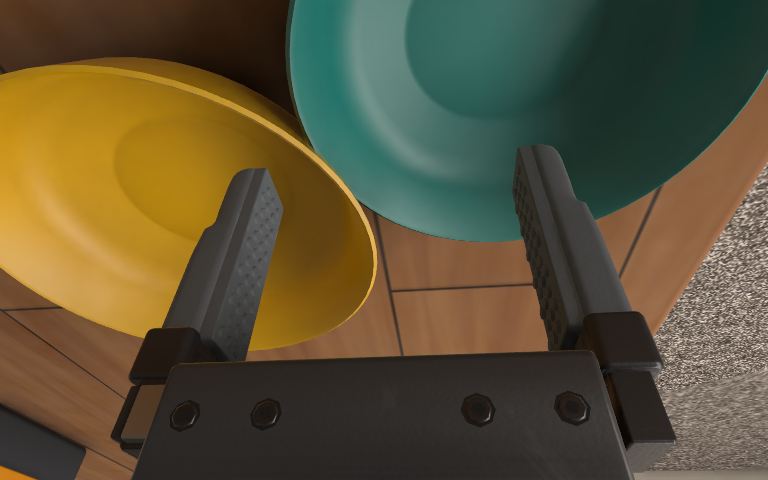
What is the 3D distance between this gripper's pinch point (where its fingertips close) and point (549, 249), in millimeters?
52

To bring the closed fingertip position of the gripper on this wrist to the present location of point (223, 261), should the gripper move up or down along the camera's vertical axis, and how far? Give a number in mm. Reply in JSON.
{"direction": "down", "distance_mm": 23}

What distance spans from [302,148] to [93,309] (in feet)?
0.54

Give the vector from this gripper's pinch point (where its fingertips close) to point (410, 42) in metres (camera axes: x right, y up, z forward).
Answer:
(0.007, 0.054, 0.031)

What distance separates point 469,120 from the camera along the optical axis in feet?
0.60

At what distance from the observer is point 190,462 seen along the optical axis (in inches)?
2.51

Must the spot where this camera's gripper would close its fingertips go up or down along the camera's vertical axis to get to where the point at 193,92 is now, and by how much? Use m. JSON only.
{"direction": "up", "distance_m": 0.026}

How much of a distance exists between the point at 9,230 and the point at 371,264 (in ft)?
0.53

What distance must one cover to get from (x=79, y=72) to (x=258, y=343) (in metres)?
0.16

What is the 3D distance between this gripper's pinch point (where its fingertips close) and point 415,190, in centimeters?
5.7

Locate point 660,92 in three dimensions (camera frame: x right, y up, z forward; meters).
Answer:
(0.098, 0.052, 0.158)

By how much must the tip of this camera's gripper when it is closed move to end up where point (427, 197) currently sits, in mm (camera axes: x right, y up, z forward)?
(16, 0, 57)

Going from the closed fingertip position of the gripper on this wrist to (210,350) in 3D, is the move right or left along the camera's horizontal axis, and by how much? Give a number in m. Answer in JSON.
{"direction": "left", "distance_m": 0.039}

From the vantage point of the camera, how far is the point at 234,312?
101 millimetres

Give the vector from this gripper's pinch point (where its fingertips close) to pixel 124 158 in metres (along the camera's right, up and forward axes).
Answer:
(-0.121, 0.020, 0.075)

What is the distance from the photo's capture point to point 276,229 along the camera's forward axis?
13.1cm

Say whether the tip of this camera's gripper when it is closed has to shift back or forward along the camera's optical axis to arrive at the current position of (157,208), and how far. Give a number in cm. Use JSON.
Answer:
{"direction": "forward", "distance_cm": 9.8}

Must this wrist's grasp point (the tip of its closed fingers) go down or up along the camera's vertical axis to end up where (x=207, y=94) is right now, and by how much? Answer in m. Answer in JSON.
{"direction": "up", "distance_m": 0.026}

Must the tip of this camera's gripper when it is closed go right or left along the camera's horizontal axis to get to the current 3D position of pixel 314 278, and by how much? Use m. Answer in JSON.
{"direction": "left", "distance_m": 0.040}

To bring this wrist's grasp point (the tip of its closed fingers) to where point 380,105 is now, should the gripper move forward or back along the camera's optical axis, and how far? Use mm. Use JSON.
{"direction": "forward", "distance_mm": 44}
